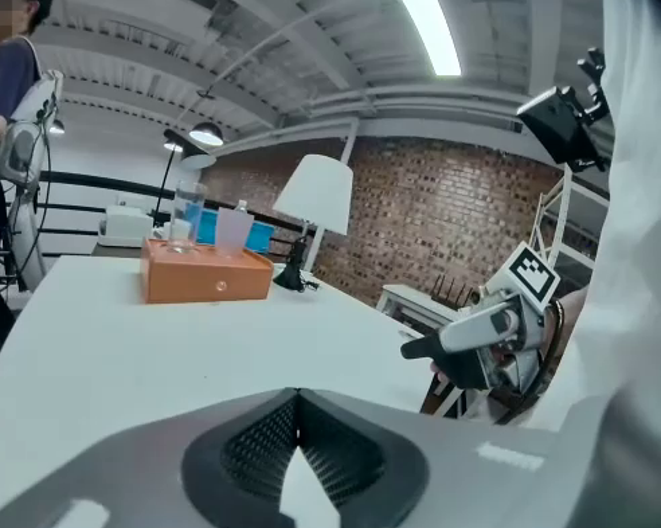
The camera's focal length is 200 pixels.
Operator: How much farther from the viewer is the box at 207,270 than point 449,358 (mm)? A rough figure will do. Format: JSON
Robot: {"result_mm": 101}
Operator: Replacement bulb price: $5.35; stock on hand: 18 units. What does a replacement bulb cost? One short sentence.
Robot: A replacement bulb costs $5.35.
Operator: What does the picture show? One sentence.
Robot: A gripper's view of a white table with several items on it, in a room with a brick wall, with a second gripper on the right and part of a person on the left.
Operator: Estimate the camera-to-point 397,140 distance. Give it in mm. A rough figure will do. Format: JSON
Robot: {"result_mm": 2317}
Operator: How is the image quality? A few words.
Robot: Bright, wide-angle and slightly soft.
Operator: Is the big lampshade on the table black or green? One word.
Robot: White.
